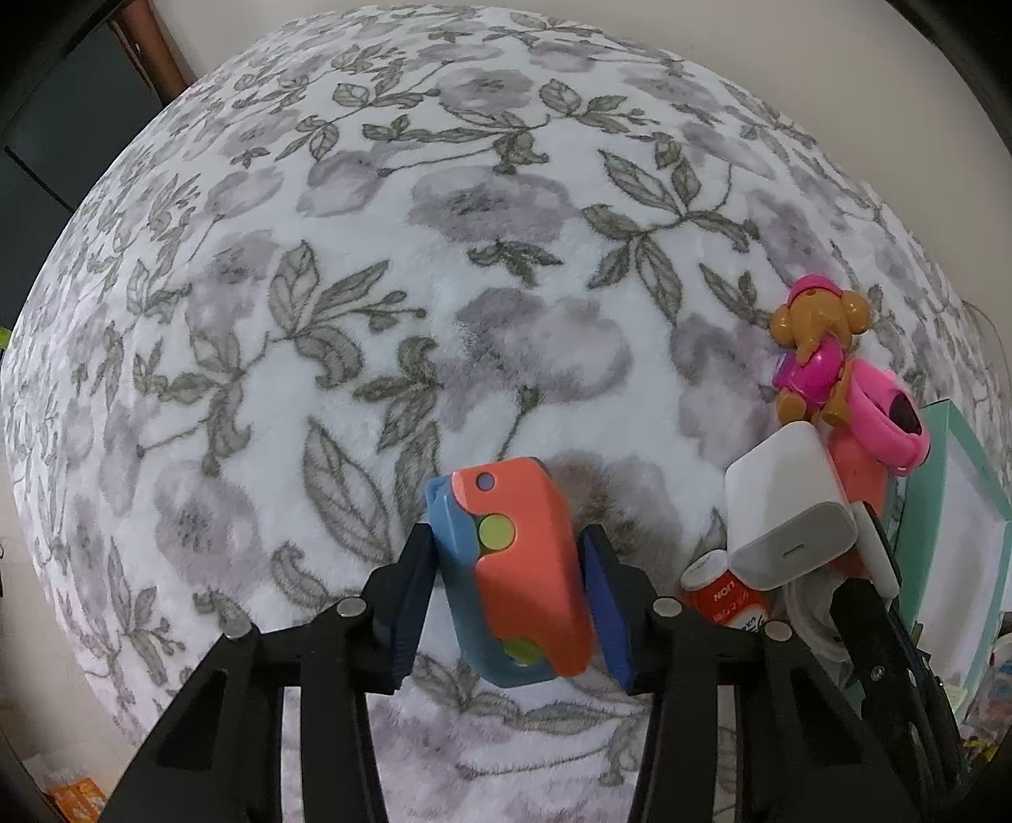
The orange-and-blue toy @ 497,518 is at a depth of 107mm.
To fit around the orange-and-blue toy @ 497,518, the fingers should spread 39mm.
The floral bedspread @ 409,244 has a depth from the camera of 149mm.
